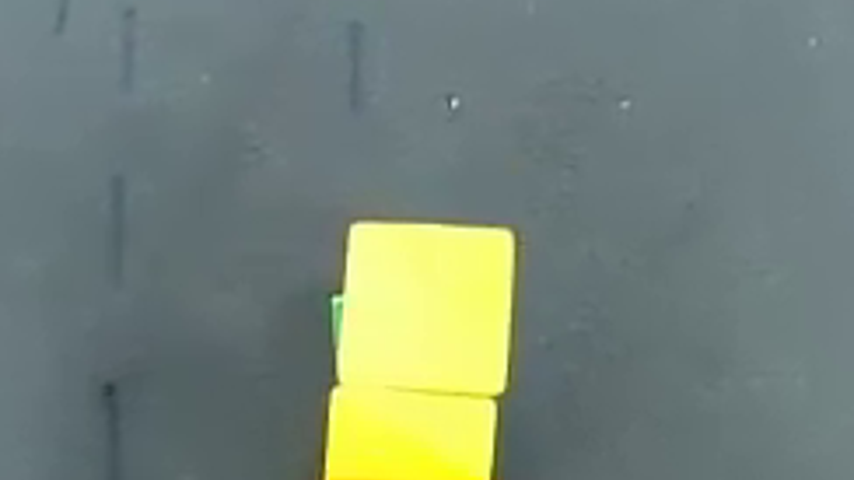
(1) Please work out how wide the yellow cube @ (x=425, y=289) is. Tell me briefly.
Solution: Width-wise, the yellow cube @ (x=425, y=289) comes in at 30 mm.
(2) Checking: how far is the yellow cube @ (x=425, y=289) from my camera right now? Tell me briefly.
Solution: Seen from the camera, the yellow cube @ (x=425, y=289) lies at a depth of 133 mm.
